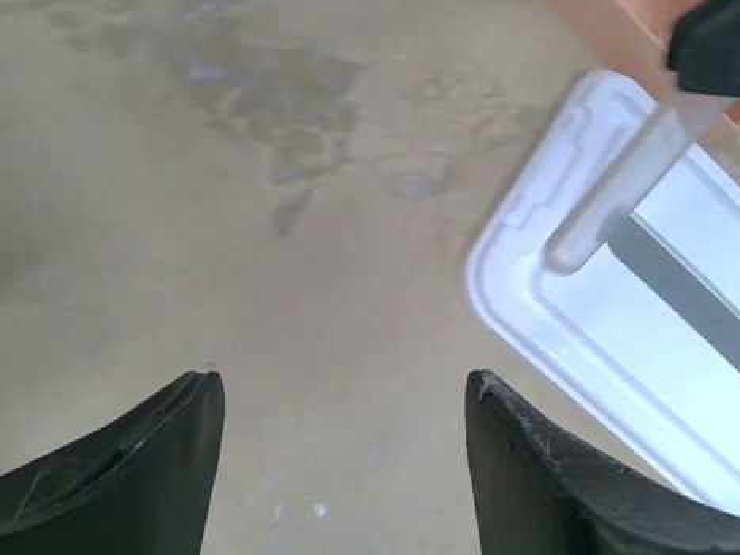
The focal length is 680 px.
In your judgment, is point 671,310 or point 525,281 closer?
point 525,281

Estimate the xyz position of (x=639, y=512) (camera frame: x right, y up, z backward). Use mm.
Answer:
(29, -26, -74)

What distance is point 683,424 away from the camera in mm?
425

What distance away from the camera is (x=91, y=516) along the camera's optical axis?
0.08 m

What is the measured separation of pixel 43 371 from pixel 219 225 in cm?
10.6

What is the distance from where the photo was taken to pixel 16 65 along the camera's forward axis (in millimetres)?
325

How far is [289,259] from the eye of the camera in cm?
35.8

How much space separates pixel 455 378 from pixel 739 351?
214 mm

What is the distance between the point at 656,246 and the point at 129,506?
1.380 ft

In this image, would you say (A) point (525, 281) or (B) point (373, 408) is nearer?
(B) point (373, 408)

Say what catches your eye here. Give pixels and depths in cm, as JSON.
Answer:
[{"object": "white lid", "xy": [664, 313], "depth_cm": 43.7}]

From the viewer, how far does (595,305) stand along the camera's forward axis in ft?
1.37

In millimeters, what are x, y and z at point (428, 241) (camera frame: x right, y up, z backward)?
(34, 21, -393)

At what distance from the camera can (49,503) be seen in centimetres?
7.6

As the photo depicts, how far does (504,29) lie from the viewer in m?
0.45

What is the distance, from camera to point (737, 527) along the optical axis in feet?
0.23

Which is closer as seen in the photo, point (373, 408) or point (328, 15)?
point (373, 408)

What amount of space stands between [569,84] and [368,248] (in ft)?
0.65
